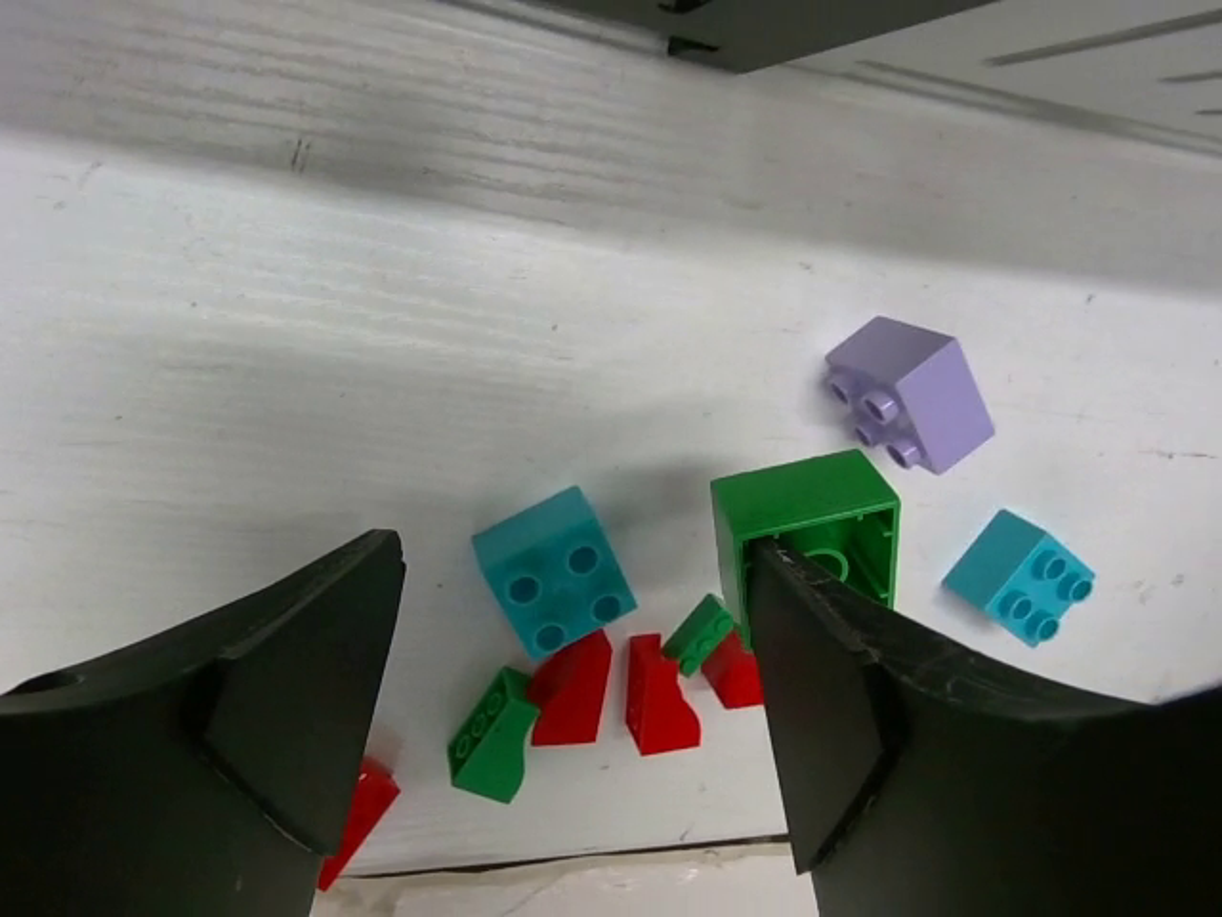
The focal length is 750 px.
Which side of the green brick at <711, 621> needs a block so the light blue lego at <1016, 572> can't slide sideways into it, left or right, from the camera's view?
a. right b. left
Answer: a
If the green brick at <711, 621> is dragged toward the purple lego at <905, 383>, which side of the green brick at <711, 621> trails, right or left?
a. right b. left
Answer: b
Which border of the frame, left or right, lies furthest from the light blue lego at <1016, 572>?
a. left b. right
Answer: a
With a dark bar growing down from the image's top, would the green lego at <485, 749> stay uncovered longer than the light blue lego at <1016, 572>?
a. no b. yes
Answer: b
